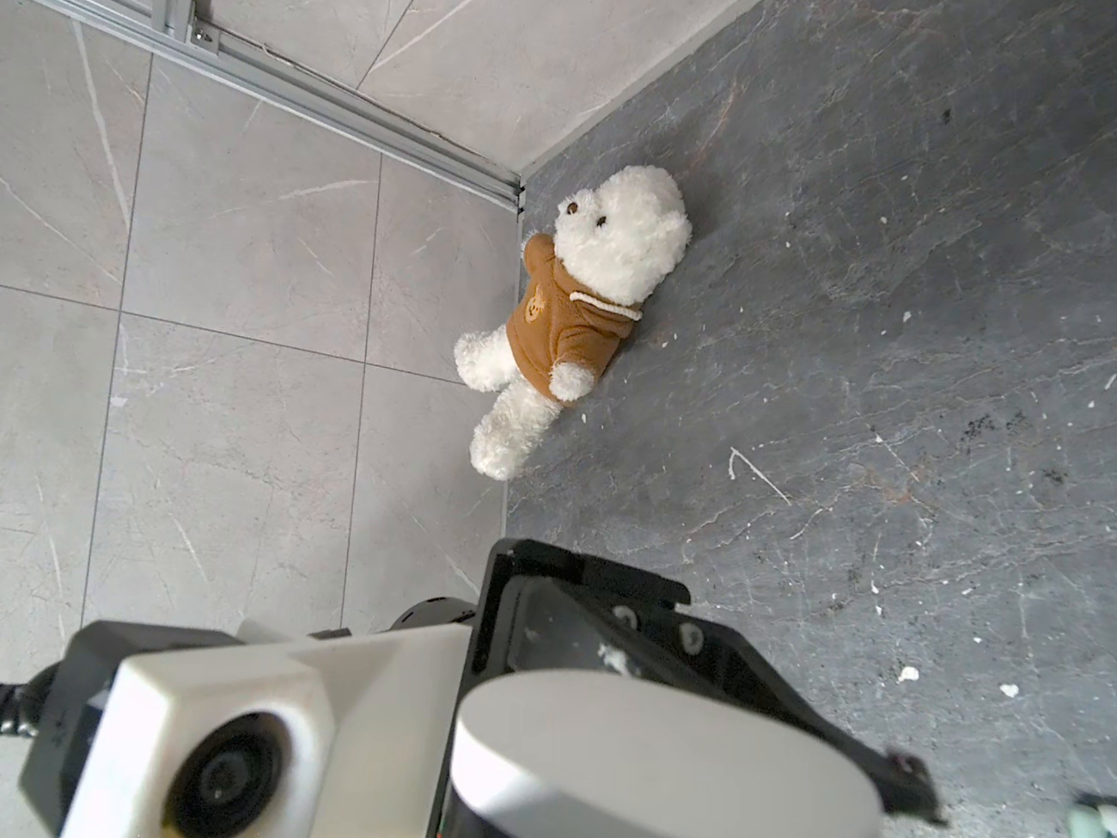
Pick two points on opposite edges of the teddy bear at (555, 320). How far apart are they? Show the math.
True span ≈ 30.0 cm
Edge pixels: (472, 440), (662, 168)
Apparent span = √((662 - 472)² + (440 - 168)²) = 332 px
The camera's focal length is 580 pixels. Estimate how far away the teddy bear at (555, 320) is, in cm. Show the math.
Depth = focal length · true span / apparent span = 580 · 30.0 / 332 = 52.4 cm
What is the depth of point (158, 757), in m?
0.083
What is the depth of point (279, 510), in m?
0.668
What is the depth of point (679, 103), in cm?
57.6
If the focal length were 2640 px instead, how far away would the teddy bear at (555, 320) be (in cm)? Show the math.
Depth = focal length · true span / apparent span = 2640 · 30.0 / 332 = 238.6 cm
